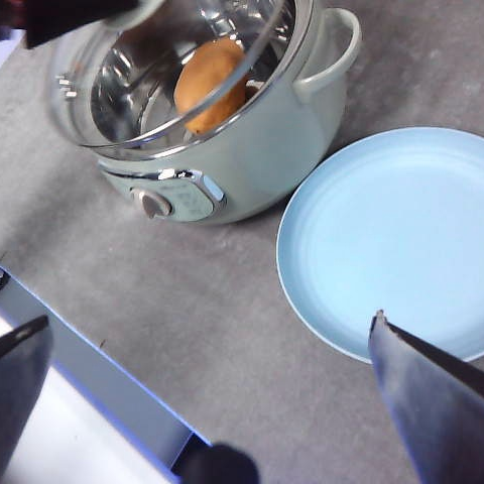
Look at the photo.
Q: If this photo were flipped top to bottom, which half would the part of the blue plate at column 407, row 224 appear in, left or right?
A: right
Q: If a tape measure were stretched from the lid at column 114, row 76 to the potato at column 217, row 57, which way would it unroll in the image, left or right?
A: right
Q: Turned upside down, would this picture show the lid at column 114, row 76 on the gripper's right?
A: yes
